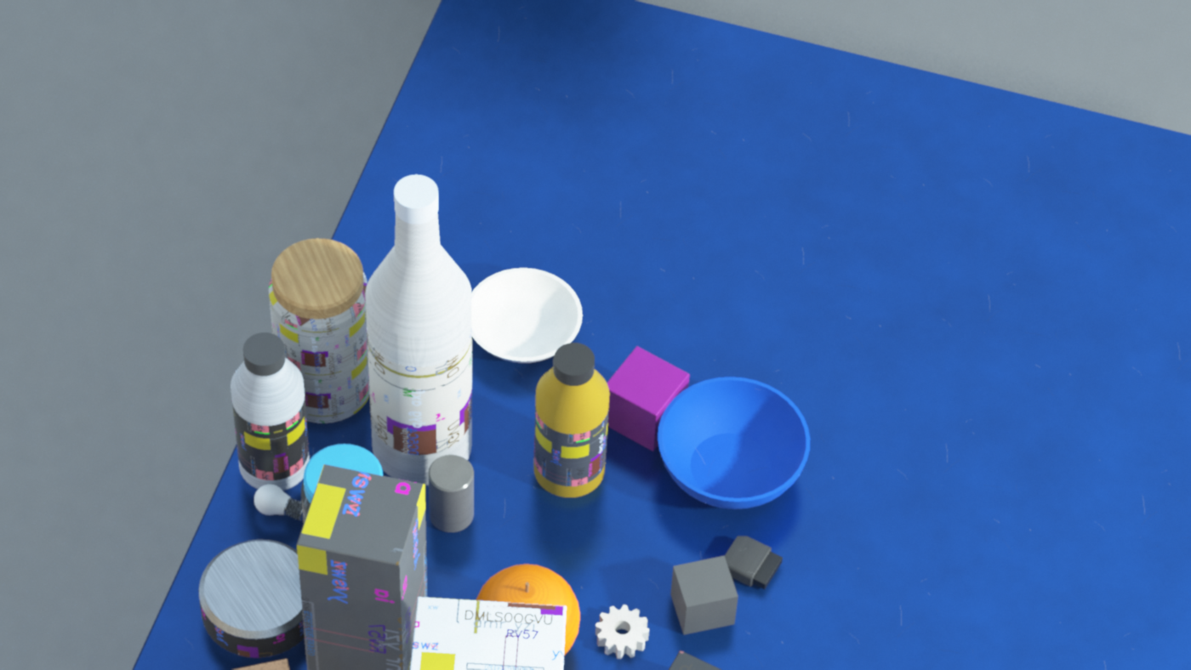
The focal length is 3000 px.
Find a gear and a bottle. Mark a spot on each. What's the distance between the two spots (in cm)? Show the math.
Gear: pixel (622, 640), depth ≈ 217.7 cm
Bottle: pixel (571, 423), depth ≈ 219.0 cm
Difference across the image ≈ 16.2 cm
Depth difference = 219.0 - 217.7 = 1.3 cm
Straight-line distance = √(difference across the image² + depth difference²) = √(16.2² + 1.3²) = 16.3 cm
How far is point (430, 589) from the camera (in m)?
2.212
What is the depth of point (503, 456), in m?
2.287
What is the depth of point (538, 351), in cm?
234.3
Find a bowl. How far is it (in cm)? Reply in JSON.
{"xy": [524, 315], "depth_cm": 236.5}
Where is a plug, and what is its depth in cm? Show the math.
Pixel: (752, 562)
Opposite edges: (728, 551), (774, 573)
Apparent size = √((774 - 728)² + (573 - 551)²) = 51 px
Real size ≈ 3.8 cm
Depth = focal length · real size / apparent size = 3000 · 3.8 / 51 = 223.5 cm
